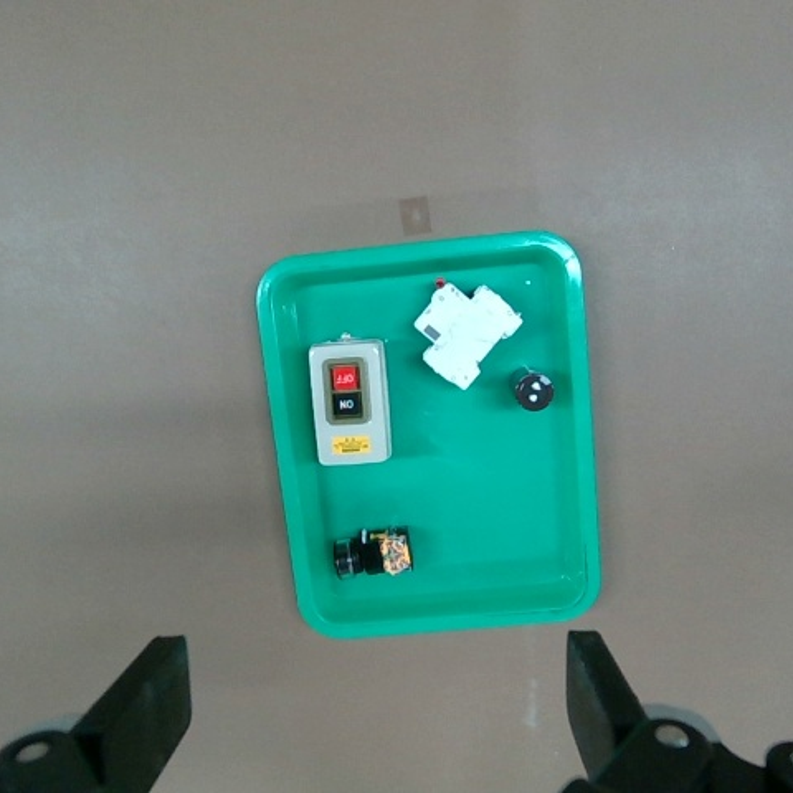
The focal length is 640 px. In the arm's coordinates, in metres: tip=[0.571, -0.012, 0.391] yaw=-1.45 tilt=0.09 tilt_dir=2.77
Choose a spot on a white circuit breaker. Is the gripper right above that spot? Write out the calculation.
White circuit breaker: at (347, 367)
Where the gripper would land: (429, 397)
Gap right in the image ~ -0.062 m
Gap up in the image ~ 0.033 m
Image right, in the arm's axes = (cos(yaw), sin(yaw)) = (cos(-1.45), sin(-1.45)) = (0.121, -0.993)
Image up, in the arm's axes = (-sin(yaw), cos(yaw)) = (0.993, 0.121)
Move = gap right * image right + gap up * image up = -0.062 * (0.121, -0.993) + 0.033 * (0.993, 0.121) = (0.025, 0.066) m
Goal = tip + move = (0.571, -0.012) + (0.025, 0.066) = (0.596, 0.054) m
Length of the move = sqrt(0.025**2 + 0.066**2) = 0.071 m
Lined up (within 0.02 m)? 0.071 >= 0.02, so no
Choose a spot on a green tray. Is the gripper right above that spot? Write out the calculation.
Green tray: at (488, 479)
Where the gripper would land: (429, 397)
Gap right in the image ~ 0.050 m
Gap up in the image ~ -0.075 m
Image right, in the arm's axes = (cos(yaw), sin(yaw)) = (cos(-1.45), sin(-1.45)) = (0.121, -0.993)
Image up, in the arm's axes = (-sin(yaw), cos(yaw)) = (0.993, 0.121)
Move = gap right * image right + gap up * image up = 0.050 * (0.121, -0.993) + (-0.075) * (0.993, 0.121) = (-0.068, -0.059) m
Goal = tip + move = (0.571, -0.012) + (-0.068, -0.059) = (0.503, -0.071) m
Length of the move = sqrt((-0.068)**2 + (-0.059)**2) = 0.090 m
Lined up (within 0.02 m)? 0.090 >= 0.02, so no
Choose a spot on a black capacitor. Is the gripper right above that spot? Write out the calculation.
Black capacitor: at (532, 389)
Where the gripper would land: (429, 397)
Gap right in the image ~ 0.082 m
Gap up in the image ~ 0.013 m
Image right, in the arm's axes = (cos(yaw), sin(yaw)) = (cos(-1.45), sin(-1.45)) = (0.121, -0.993)
Image up, in the arm's axes = (-sin(yaw), cos(yaw)) = (0.993, 0.121)
Move = gap right * image right + gap up * image up = 0.082 * (0.121, -0.993) + 0.013 * (0.993, 0.121) = (0.023, -0.080) m
Goal = tip + move = (0.571, -0.012) + (0.023, -0.080) = (0.594, -0.092) m
Length of the move = sqrt(0.023**2 + (-0.080)**2) = 0.083 m
Lined up (within 0.02 m)? 0.083 >= 0.02, so no
